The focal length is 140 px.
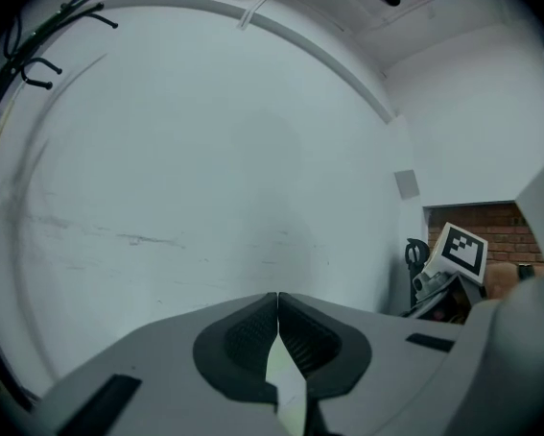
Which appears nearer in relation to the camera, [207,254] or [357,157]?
[207,254]

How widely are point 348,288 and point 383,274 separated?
0.392 m

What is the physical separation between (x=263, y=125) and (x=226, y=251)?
38.7cm

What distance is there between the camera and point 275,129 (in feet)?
1.411

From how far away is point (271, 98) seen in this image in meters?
0.427

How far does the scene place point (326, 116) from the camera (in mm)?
553

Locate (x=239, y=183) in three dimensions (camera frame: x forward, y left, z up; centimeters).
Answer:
(37.2, 8.6, 9.0)

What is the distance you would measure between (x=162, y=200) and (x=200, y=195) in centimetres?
8.8

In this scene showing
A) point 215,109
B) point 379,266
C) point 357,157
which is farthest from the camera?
point 379,266

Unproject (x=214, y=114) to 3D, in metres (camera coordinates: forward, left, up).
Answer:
(0.343, 0.162, 0.289)

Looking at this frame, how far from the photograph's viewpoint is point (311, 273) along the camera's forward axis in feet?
1.533

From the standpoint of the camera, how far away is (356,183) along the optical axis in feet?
2.014

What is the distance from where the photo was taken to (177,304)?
0.285 m

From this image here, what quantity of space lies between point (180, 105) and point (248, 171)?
273 millimetres

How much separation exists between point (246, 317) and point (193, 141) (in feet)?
1.309

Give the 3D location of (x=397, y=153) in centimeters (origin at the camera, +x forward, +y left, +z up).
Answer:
(86.2, -97.8, 51.2)

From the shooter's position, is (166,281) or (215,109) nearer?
(166,281)

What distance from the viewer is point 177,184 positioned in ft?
0.998

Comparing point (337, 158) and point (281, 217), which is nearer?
point (281, 217)

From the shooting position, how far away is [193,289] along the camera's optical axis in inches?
12.09

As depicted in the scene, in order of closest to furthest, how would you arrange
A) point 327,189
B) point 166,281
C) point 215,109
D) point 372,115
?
point 166,281
point 215,109
point 327,189
point 372,115

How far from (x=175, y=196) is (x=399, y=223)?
1.328 m

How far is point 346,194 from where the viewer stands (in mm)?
573
